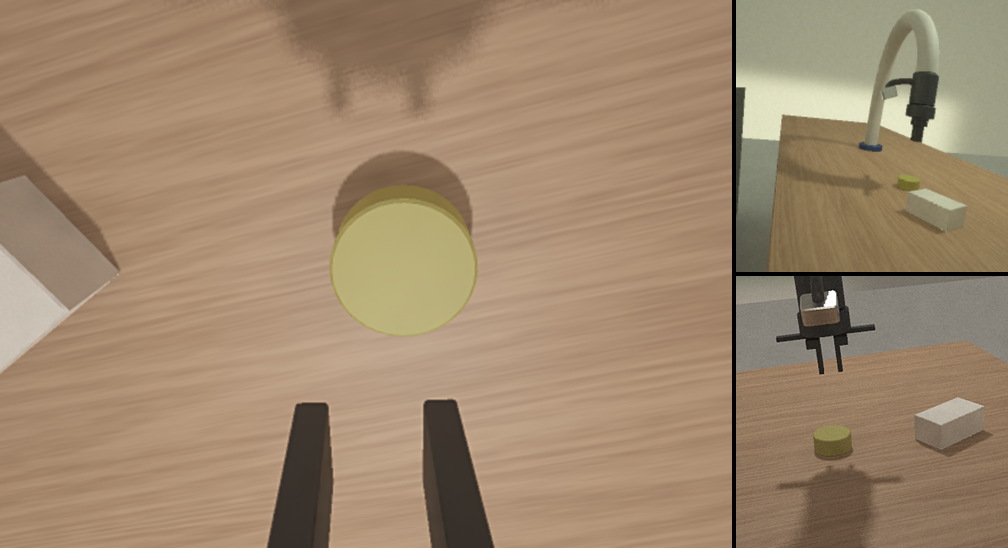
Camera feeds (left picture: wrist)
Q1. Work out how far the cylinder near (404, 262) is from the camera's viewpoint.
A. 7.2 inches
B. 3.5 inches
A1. A.

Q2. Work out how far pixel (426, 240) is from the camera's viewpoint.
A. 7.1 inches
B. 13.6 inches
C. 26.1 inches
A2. A.

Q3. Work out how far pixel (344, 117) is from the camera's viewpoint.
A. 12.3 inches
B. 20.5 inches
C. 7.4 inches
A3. C.

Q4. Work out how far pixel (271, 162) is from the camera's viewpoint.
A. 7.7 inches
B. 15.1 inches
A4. A.

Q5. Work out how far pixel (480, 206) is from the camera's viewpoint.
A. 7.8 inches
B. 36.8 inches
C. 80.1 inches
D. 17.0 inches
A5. A.

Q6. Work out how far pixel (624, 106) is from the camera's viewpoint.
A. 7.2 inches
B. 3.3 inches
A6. A.

